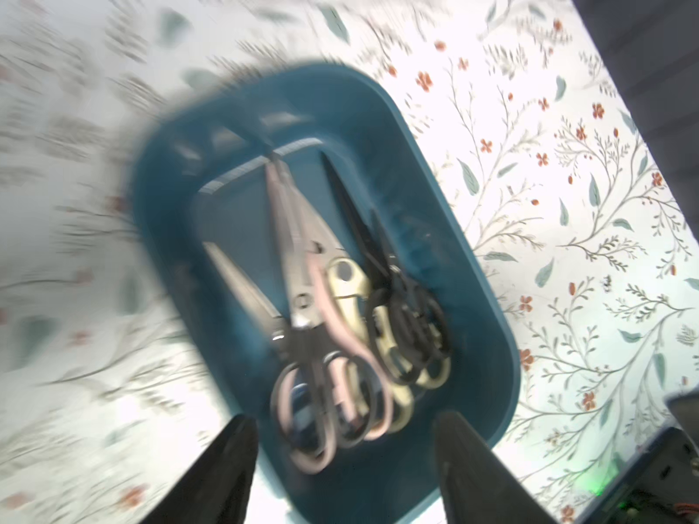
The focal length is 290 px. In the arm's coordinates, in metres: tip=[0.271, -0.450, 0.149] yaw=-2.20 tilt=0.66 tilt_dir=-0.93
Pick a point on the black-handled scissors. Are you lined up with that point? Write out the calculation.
Black-handled scissors: pixel (416, 315)
Going straight down, the gripper lands at: (310, 370)
Error right in the image ≈ 0.077 m
Error up in the image ≈ 0.031 m
Image right, in the arm's axes = (cos(yaw), sin(yaw)) = (cos(-2.20), sin(-2.20)) = (-0.589, -0.808)
Image up, in the arm's axes = (-sin(yaw), cos(yaw)) = (0.808, -0.589)
Move = error right × image right + error up × image up = 0.077 × (-0.589, -0.808) + 0.031 × (0.808, -0.589) = (-0.020, -0.080) m
New position = tip + move = (0.271, -0.450) + (-0.020, -0.080) = (0.251, -0.530) m
Length of the move = √((-0.020)² + (-0.080)²) = 0.082 m
Lined up (within 0.02 m)? 0.082 ≥ 0.02, so no
